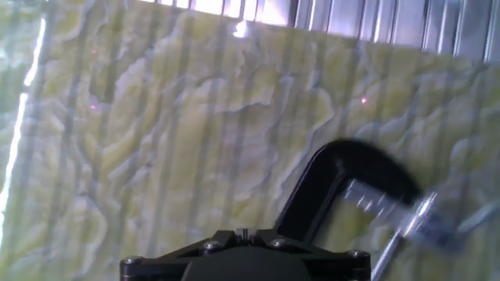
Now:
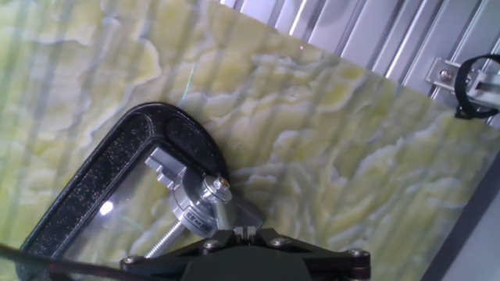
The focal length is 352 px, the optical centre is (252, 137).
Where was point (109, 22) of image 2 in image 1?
[285, 80]
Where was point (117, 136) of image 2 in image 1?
[309, 179]
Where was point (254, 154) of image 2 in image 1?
[435, 170]
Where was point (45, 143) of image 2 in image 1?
[241, 203]
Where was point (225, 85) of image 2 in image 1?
[393, 110]
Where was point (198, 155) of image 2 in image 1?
[390, 180]
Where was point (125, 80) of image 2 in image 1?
[305, 128]
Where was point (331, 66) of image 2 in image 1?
[483, 70]
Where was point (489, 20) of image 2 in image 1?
out of view
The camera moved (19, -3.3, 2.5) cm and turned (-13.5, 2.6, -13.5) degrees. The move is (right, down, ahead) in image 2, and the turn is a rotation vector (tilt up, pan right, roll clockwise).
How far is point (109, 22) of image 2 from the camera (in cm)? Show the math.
In image 1: (285, 80)
Lens distortion: small
Corrected for the turn = (285, 80) rotated by (13.5, -2.6, 13.5) degrees = (294, -1)
Shift in x = 294 - 109 = 185 px
Pixels from centre = 294 - 252 = 42 px
Depth = (focal length · move right - pixels from centre · move ahead) / shift = (352 · 19 - 42 · 2.5) / 185 = (6688 - 105) / 185 = 6583 / 185 = 35.6 cm
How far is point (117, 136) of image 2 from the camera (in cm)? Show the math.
In image 1: (309, 179)
Lens distortion: small
Corrected for the turn = (309, 179) rotated by (13.5, -2.6, 13.5) degrees = (291, 107)
Shift in x = 291 - 117 = 174 px
Pixels from centre = 291 - 252 = 39 px
Depth = (focal length · move right - pixels from centre · move ahead) / shift = (352 · 19 - 39 · 2.5) / 174 = (6688 - 97.5) / 174 = 6590.5 / 174 = 37.9 cm
